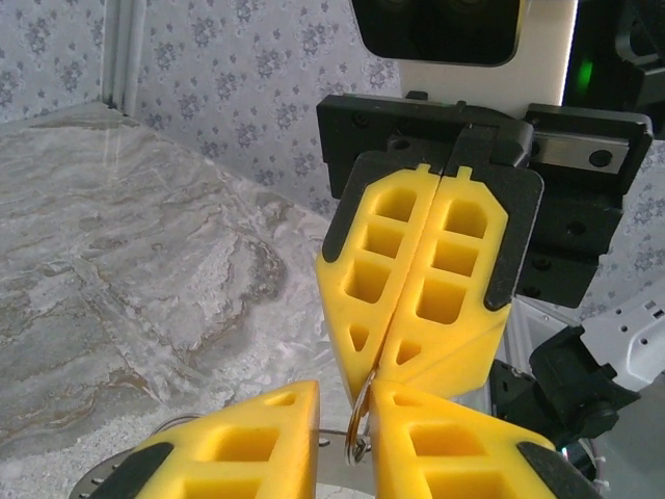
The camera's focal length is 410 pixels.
Input: Camera distance of the surface at <124, 149>?
A: 11.3 inches B: 23.7 inches
Output: B
Input: Which one is farther, camera-wise: the surface at <106, 343> or the surface at <434, 125>?
A: the surface at <434, 125> B: the surface at <106, 343>
Output: B
Input: How distant is the surface at <284, 200> from the surface at <626, 274>?
A: 41.2 inches B: 12.5 inches C: 74.7 inches D: 22.7 inches
Output: D
Input: What depth does the camera see the surface at <284, 200> at?
A: 26.2 inches B: 15.0 inches C: 45.9 inches
Output: A
Input: From where this photo was taken, how far away is the surface at <626, 274>?
A: 16.6 inches B: 10.5 inches C: 26.2 inches
Output: C
Input: the surface at <100, 119> vs the surface at <25, 387>, which is further away
A: the surface at <100, 119> B: the surface at <25, 387>
Output: A
Input: If you measured straight from the surface at <124, 149> to the surface at <106, 343> with a ruler, what would you get?
A: 13.8 inches B: 7.2 inches
Output: A
